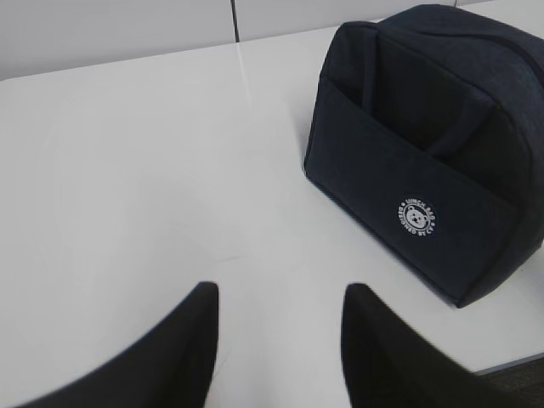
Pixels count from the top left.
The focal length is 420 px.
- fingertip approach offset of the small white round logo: 21.9 cm
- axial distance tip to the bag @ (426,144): 21.2 cm
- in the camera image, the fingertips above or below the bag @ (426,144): below
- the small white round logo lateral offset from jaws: right by 11.6 cm
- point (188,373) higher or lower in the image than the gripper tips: lower
